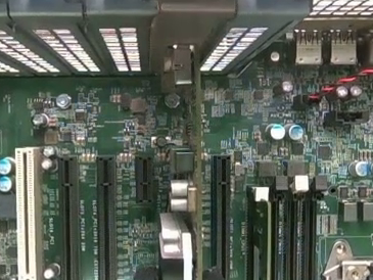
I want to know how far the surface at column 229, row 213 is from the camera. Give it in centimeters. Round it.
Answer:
About 22 centimeters
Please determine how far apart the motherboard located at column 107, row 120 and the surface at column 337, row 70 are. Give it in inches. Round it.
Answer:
About 5 inches
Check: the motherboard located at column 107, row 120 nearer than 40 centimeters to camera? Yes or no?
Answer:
Yes
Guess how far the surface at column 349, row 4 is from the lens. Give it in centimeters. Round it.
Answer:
About 17 centimeters
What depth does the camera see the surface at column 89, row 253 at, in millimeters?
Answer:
About 213 millimeters
